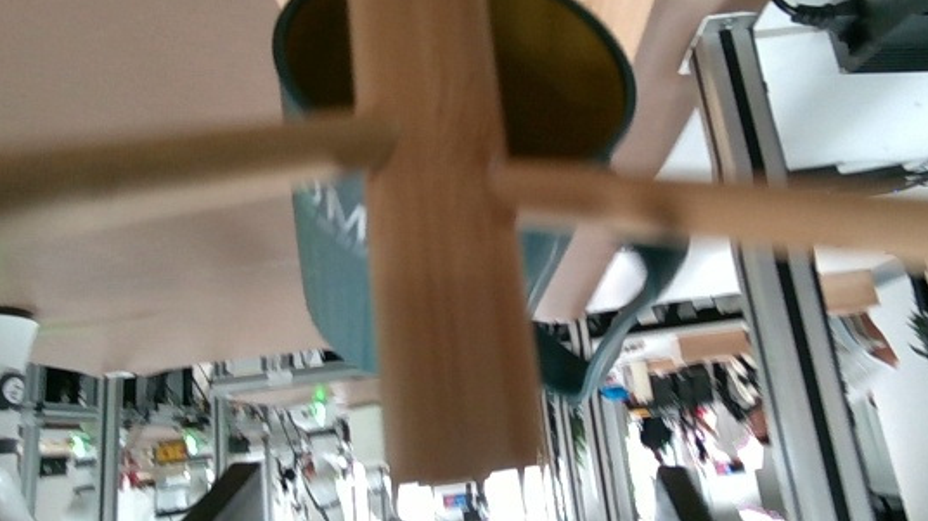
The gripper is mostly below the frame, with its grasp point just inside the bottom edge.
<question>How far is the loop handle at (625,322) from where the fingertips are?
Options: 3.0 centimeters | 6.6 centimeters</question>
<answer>6.6 centimeters</answer>
